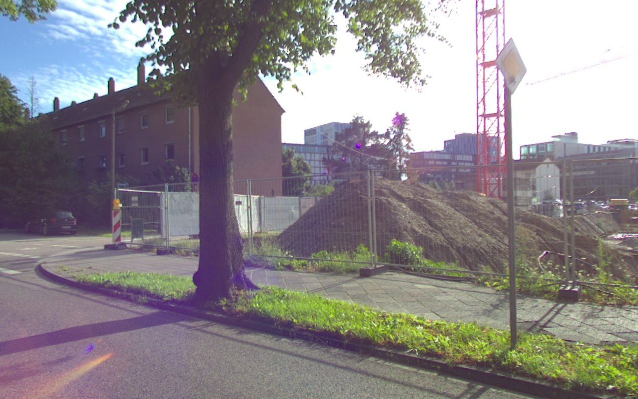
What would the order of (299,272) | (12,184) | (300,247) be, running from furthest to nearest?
1. (12,184)
2. (300,247)
3. (299,272)

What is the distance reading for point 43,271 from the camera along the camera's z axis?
10.9m

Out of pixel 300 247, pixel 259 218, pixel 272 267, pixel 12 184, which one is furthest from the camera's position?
pixel 12 184

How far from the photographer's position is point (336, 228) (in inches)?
647

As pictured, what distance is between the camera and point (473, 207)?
60.4ft

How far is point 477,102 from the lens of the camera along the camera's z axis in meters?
45.5

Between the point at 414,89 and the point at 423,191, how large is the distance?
782cm

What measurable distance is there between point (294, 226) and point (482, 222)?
6.76 meters

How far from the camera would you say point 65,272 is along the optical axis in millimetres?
10198

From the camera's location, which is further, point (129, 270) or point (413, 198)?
point (413, 198)

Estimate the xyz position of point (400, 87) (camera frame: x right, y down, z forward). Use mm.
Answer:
(1841, -2483, 11433)

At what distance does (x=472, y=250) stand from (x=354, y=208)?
12.6ft

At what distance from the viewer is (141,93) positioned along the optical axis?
42.5 metres

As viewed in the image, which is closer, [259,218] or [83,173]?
[259,218]

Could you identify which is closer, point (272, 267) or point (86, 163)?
point (272, 267)

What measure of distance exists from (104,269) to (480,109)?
40.5 meters

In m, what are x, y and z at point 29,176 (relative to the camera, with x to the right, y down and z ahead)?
(-18.42, -1.42, 30.41)

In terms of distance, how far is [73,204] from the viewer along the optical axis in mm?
32190

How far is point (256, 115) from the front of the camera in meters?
39.3

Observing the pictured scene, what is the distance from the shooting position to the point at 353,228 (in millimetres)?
15976

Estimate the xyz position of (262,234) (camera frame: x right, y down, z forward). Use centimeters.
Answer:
(-292, 175, 2535)

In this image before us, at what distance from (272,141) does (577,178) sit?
112 ft

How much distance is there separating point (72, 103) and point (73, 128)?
14807 millimetres
